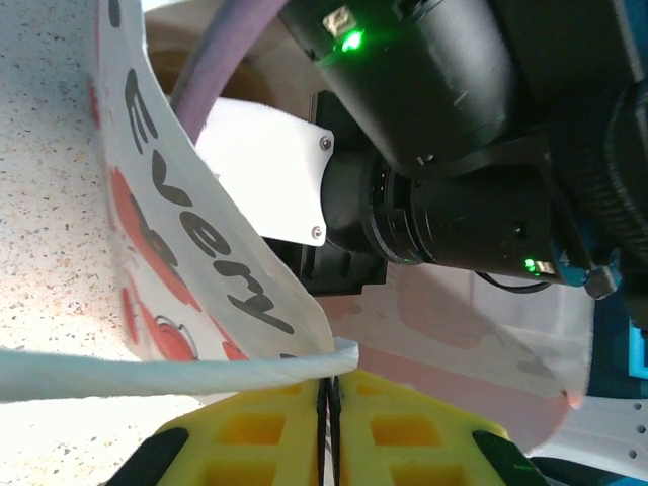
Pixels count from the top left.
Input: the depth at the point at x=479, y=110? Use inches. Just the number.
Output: 3.3
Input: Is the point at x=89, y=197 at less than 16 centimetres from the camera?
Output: No.
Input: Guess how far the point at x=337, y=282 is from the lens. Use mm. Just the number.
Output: 201
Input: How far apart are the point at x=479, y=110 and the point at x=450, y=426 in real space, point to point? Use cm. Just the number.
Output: 6.4
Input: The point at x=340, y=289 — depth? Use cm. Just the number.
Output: 20.3
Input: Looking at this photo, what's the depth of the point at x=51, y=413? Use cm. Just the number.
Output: 26.2
